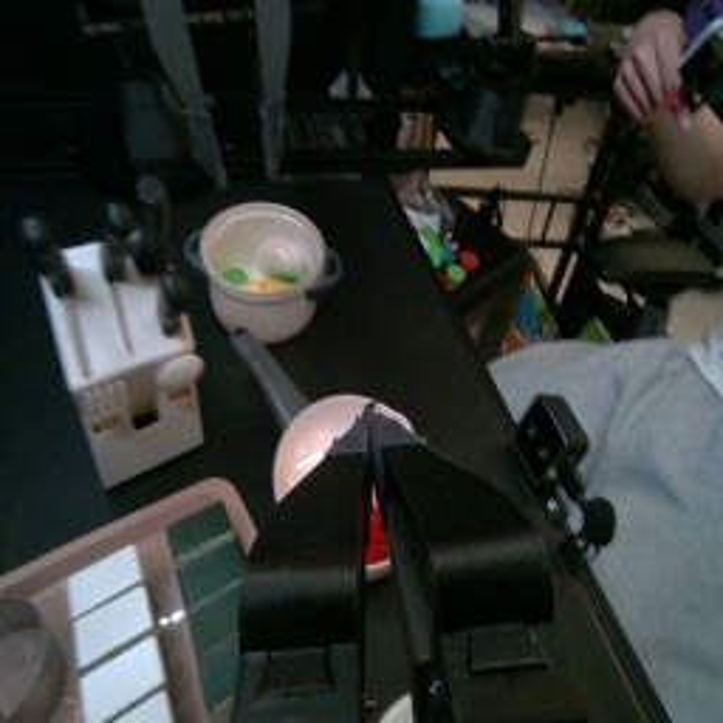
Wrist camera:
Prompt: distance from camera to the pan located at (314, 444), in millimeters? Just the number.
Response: 382

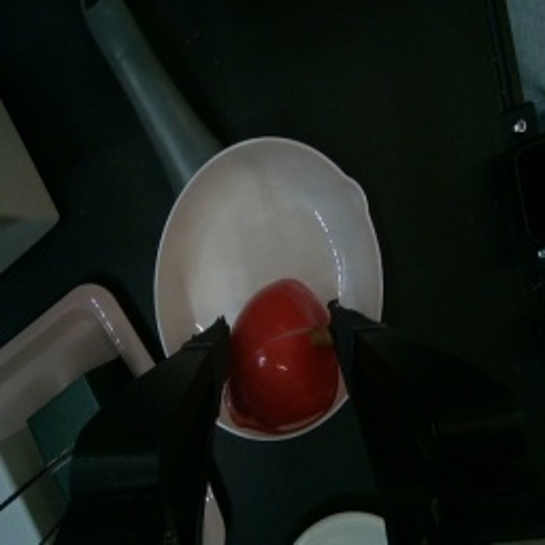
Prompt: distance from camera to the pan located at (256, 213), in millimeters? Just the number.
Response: 221

